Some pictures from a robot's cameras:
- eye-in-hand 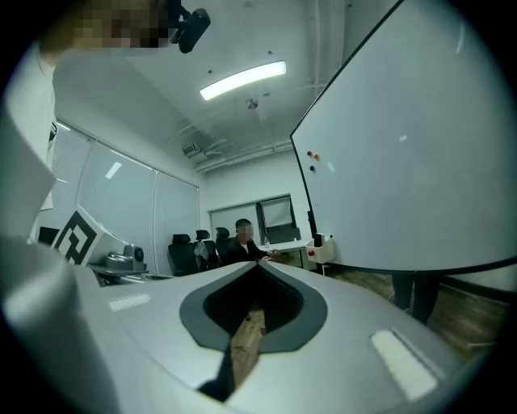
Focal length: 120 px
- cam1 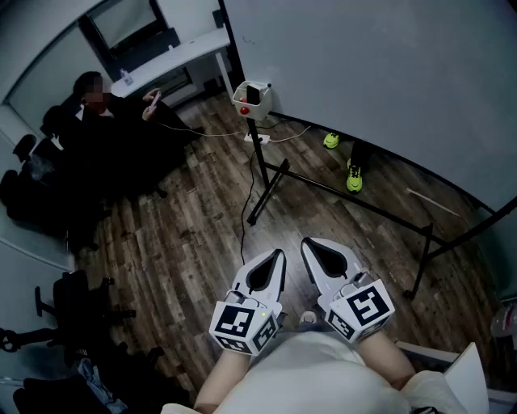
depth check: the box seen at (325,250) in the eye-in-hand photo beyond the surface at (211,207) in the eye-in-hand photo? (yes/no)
no
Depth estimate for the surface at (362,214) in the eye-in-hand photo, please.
I'd say 1.3 ft.
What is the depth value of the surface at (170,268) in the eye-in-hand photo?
5.6 ft.
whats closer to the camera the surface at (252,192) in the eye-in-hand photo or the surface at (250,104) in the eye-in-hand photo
The surface at (250,104) in the eye-in-hand photo.
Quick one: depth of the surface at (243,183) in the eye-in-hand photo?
The camera is 9.4 ft from the surface at (243,183) in the eye-in-hand photo.
